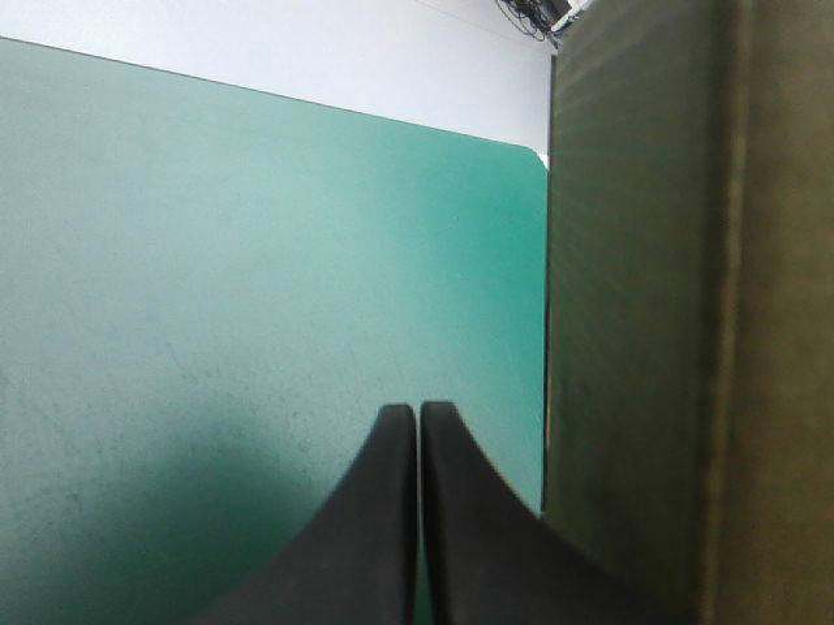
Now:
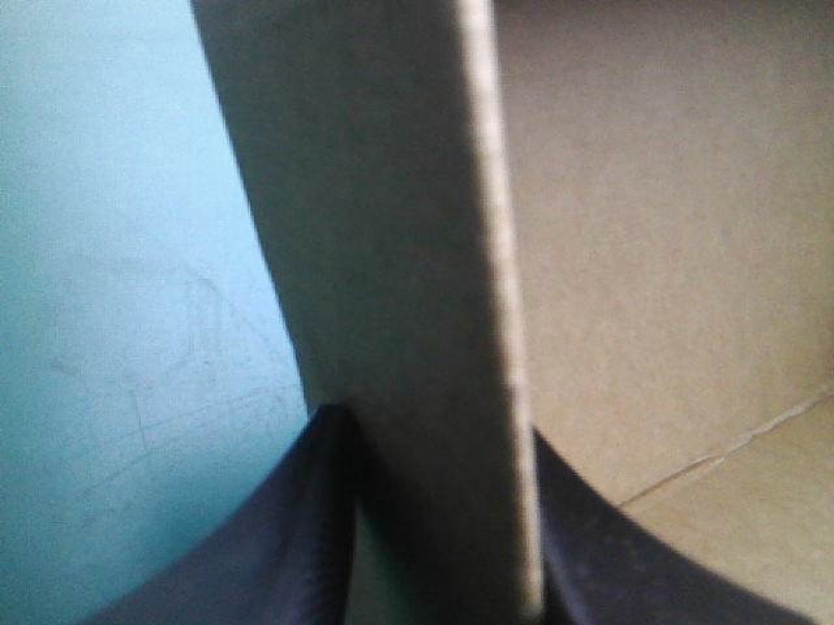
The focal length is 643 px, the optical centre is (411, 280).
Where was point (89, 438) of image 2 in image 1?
out of view
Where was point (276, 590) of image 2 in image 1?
on the gripper
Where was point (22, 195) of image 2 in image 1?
out of view
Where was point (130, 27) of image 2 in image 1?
out of view
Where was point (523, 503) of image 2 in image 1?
moved
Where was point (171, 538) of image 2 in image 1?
out of view
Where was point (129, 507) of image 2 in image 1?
out of view
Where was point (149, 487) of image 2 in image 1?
out of view
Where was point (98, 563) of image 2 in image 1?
out of view
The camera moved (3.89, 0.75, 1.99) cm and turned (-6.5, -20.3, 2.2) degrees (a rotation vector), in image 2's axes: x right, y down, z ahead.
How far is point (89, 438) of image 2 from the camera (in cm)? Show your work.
In image 1: out of view, so can't triangulate
Estimated depth ≈ 33.7 cm
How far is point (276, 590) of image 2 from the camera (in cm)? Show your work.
In image 1: it moves with the camera, so can't triangulate
Estimated depth ≈ 6.4 cm
